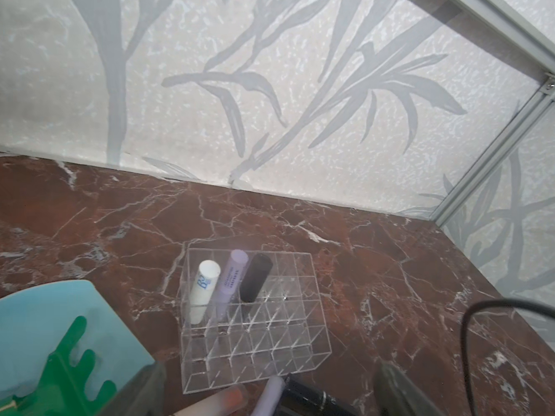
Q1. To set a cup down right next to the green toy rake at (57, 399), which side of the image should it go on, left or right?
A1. Left.

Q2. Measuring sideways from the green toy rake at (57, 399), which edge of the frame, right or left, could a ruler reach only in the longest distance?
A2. Right.

